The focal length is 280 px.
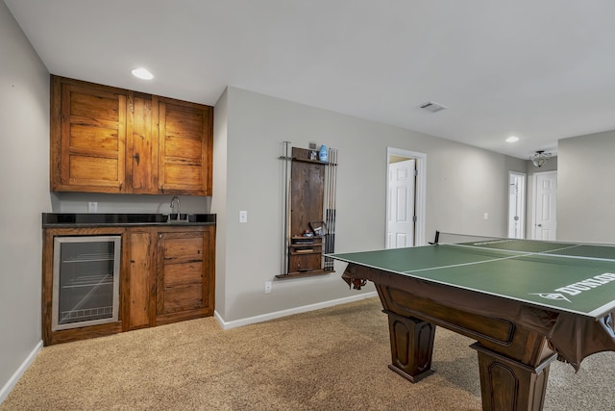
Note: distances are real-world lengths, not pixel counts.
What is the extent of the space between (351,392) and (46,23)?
3.11 m

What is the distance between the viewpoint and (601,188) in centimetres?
407

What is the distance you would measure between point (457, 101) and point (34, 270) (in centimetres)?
421

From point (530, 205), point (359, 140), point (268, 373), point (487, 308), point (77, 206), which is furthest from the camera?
point (530, 205)

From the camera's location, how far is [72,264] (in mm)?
2521

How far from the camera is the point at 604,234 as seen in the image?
4.04 meters

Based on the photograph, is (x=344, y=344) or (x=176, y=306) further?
(x=176, y=306)

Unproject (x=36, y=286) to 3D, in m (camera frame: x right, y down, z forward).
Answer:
(-2.15, 0.64, 2.23)

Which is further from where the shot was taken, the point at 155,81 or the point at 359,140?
the point at 359,140

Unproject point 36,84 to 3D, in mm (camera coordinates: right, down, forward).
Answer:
(-2127, -949, 2207)

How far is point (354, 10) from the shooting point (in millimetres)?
1714

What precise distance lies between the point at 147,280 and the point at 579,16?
3882 mm

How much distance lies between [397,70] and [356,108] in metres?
0.93

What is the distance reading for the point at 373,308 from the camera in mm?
3312

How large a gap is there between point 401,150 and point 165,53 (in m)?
3.13

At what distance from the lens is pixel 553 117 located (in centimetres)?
351

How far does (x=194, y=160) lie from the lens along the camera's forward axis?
3.15 meters

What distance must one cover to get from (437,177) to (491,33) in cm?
280

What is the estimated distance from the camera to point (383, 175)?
3887 millimetres

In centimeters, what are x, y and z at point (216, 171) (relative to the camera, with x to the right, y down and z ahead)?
(-98, -36, 305)

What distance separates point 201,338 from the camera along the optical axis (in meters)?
2.54

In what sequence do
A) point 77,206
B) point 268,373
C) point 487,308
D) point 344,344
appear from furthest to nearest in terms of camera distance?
point 77,206, point 344,344, point 268,373, point 487,308

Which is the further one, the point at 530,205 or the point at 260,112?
the point at 530,205
